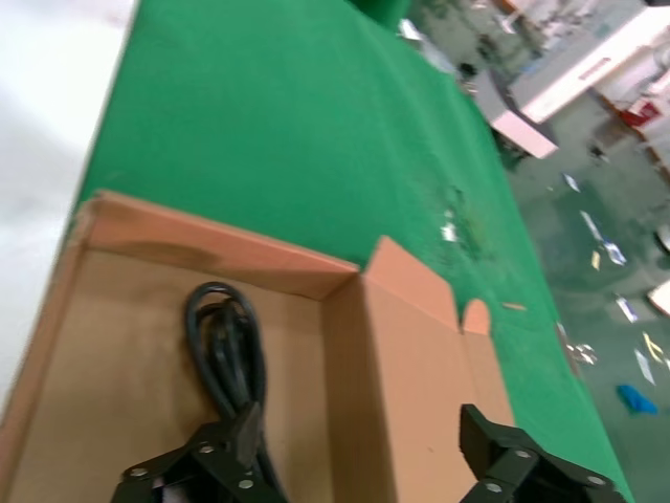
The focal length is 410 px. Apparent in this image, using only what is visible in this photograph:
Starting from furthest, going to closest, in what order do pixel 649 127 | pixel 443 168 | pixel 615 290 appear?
pixel 649 127 → pixel 615 290 → pixel 443 168

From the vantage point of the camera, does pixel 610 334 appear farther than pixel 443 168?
Yes

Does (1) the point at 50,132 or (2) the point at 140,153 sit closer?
(1) the point at 50,132

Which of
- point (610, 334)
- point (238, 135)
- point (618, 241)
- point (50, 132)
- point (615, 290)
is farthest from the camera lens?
point (618, 241)

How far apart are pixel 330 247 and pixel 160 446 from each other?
209mm

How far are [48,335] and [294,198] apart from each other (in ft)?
0.734

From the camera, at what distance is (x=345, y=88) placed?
531mm

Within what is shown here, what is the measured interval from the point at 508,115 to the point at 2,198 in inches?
113.20

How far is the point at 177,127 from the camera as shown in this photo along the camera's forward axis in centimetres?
33.2

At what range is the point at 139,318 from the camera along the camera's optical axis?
0.244 metres

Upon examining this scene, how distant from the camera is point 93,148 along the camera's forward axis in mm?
278

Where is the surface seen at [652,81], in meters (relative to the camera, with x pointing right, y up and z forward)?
(1.959, 1.075, 2.519)

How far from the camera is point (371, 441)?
0.254m

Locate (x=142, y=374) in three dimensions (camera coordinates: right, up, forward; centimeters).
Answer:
(-11.0, -6.8, 23.0)

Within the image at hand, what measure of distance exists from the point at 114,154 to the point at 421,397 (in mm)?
278

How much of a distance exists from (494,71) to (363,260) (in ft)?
9.971

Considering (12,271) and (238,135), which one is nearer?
(12,271)

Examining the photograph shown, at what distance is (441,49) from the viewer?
10.968 feet

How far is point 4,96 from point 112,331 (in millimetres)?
168

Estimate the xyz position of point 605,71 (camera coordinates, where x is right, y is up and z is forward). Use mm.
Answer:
(1674, 1138, 2529)

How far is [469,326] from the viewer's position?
433 mm

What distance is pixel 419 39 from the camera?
311.0 centimetres

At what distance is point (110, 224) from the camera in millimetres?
229
